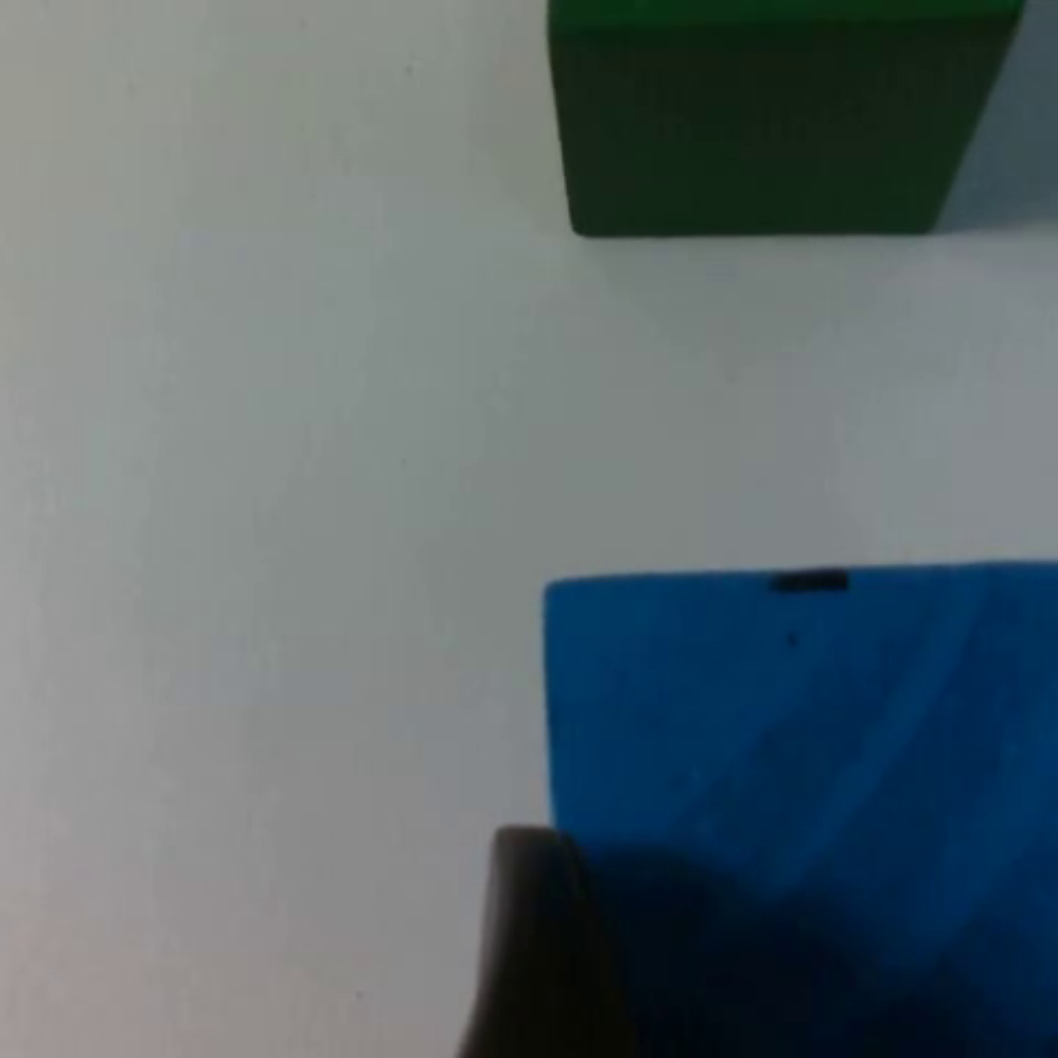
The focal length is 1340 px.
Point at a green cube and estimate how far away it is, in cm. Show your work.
Location: (783, 113)
Edge pixels: (558, 117), (979, 117)
Apparent size = 979 - 558 = 421 px
Physical size ~ 5.0 cm
Depth = focal length * physical size / apparent size = 1340 * 5.0 / 421 = 15.9 cm
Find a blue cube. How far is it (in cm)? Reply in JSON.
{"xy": [794, 796], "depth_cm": 11.9}
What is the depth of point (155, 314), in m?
0.216
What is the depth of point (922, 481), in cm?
18.3
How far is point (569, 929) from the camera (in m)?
0.097
